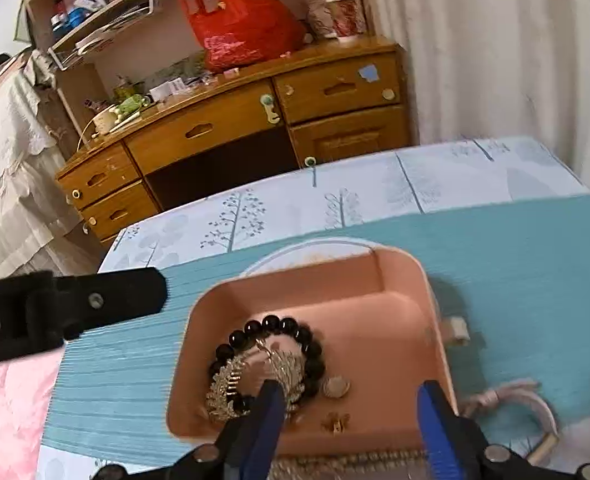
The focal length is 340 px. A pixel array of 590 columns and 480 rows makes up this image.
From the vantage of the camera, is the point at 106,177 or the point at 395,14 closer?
the point at 395,14

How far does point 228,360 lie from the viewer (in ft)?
0.804

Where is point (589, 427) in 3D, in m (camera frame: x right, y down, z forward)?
(0.183, 0.111, 0.127)

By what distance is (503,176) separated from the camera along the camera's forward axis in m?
0.335

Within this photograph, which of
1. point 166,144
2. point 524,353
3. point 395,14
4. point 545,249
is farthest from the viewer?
point 166,144

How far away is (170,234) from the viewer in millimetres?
453

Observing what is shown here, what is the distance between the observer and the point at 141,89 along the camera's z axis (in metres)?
1.330

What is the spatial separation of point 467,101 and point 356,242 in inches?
17.54

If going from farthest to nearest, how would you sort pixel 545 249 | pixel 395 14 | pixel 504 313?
pixel 395 14 > pixel 545 249 > pixel 504 313

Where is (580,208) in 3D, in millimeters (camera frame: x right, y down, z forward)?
(295, -50, 265)

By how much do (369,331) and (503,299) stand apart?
0.109m

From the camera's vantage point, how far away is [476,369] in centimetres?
19.1

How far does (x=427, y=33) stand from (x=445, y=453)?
0.725m

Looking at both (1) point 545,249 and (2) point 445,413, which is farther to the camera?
(1) point 545,249

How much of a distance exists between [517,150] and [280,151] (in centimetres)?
79.3

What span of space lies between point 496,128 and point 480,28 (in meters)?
0.196

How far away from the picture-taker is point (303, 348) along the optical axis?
23.6 cm

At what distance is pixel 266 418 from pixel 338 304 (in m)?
0.181

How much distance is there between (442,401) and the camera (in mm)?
90

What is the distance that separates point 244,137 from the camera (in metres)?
0.970

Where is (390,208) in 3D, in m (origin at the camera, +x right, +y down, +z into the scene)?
(0.099, -0.035, 0.346)

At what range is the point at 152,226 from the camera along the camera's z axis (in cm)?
49.4

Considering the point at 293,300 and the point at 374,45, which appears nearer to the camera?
the point at 293,300
